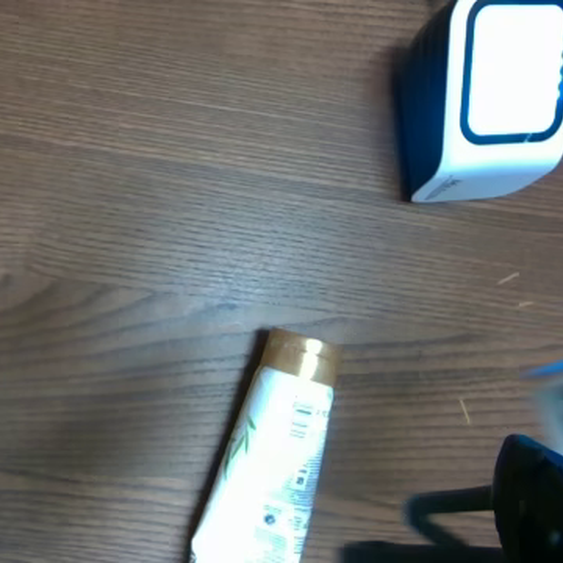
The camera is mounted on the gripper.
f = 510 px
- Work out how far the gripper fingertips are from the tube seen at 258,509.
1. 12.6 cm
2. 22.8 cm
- 2
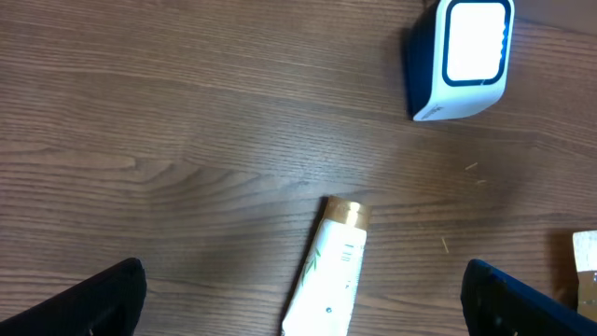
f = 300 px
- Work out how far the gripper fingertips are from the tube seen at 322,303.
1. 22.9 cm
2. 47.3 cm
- 1
